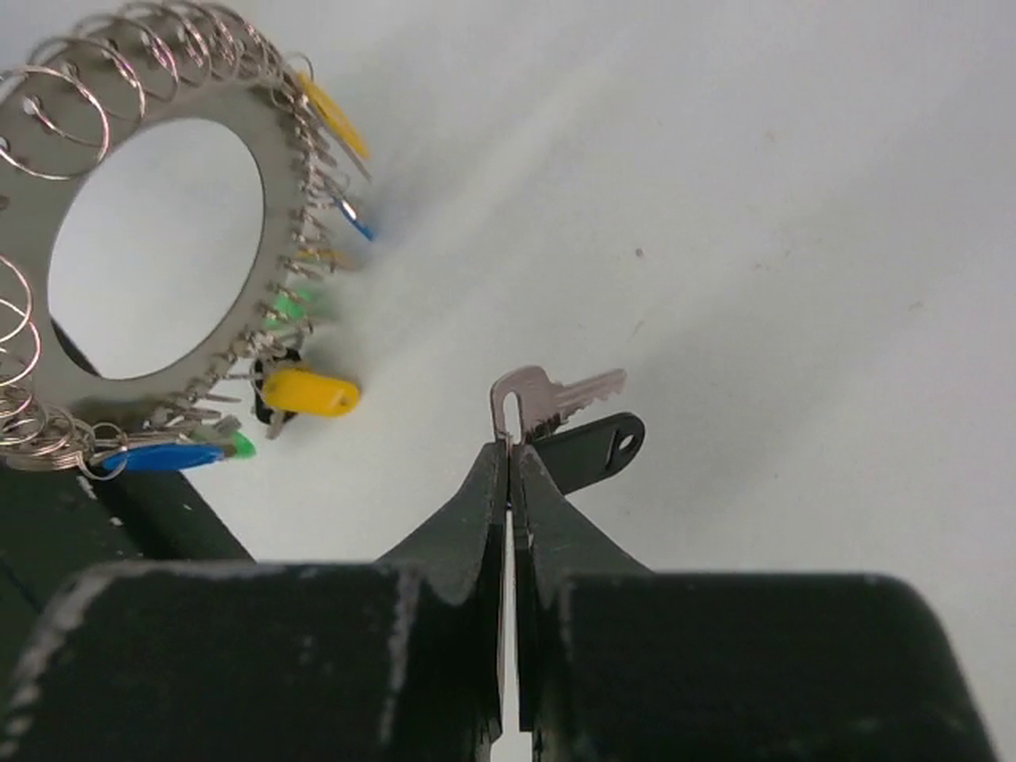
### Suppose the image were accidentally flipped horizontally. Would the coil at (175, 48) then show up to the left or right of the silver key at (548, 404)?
Right.

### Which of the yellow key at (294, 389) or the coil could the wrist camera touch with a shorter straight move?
The coil.

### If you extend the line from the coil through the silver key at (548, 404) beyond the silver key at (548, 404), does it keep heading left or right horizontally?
Right.

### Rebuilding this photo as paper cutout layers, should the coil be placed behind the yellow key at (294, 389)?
No.

